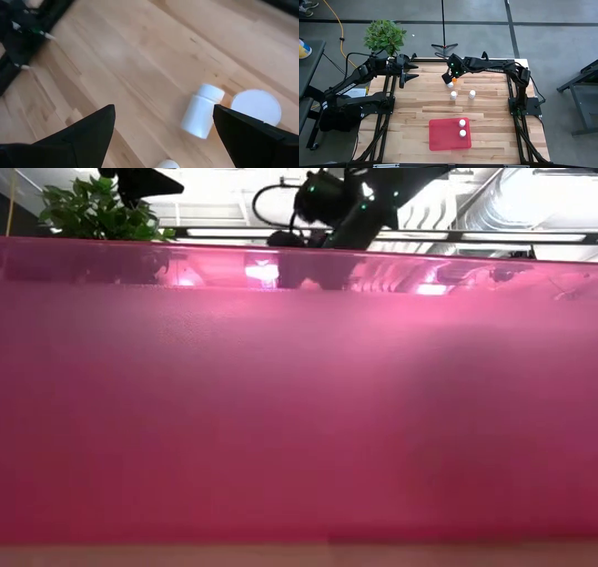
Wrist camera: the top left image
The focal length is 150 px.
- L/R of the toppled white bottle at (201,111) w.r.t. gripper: Right
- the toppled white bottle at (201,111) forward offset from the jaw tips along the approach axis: 79mm
